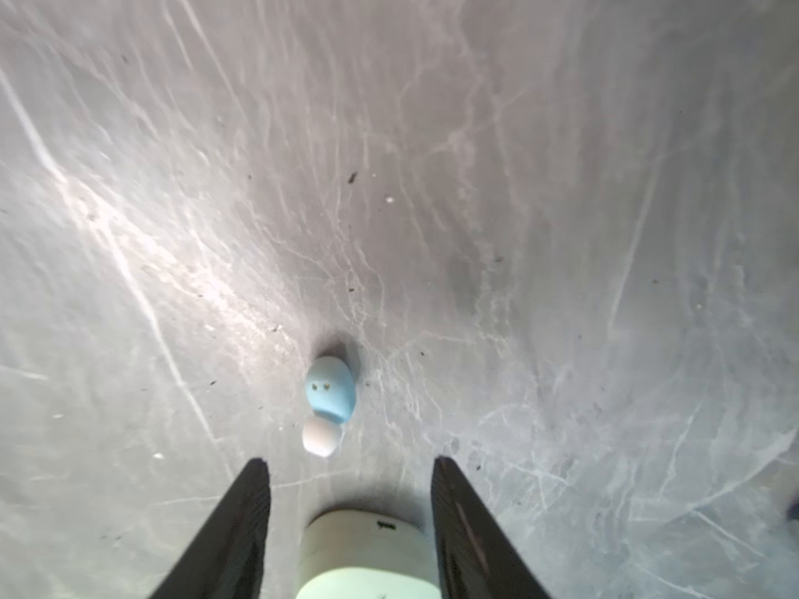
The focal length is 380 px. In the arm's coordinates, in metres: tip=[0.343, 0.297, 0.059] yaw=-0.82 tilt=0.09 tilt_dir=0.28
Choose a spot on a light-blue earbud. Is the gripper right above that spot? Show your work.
Light-blue earbud: at (329, 389)
Spot straight below the gripper: (342, 386)
Error right in the image ≈ -0.004 m
Error up in the image ≈ -0.001 m
Image right, in the arm's axes = (cos(yaw), sin(yaw)) = (cos(-0.82), sin(-0.82)) = (0.682, -0.731)
Image up, in the arm's axes = (-sin(yaw), cos(yaw)) = (0.731, 0.682)
Move = error right × image right + error up × image up = -0.004 × (0.682, -0.731) + (-0.001) × (0.731, 0.682) = (-0.003, 0.002) m
New position = tip + move = (0.343, 0.297) + (-0.003, 0.002) = (0.340, 0.299) m
Length of the move = √((-0.003)² + 0.002²) = 0.004 m
Lined up (within 0.02 m)? 0.004 < 0.02, so yes
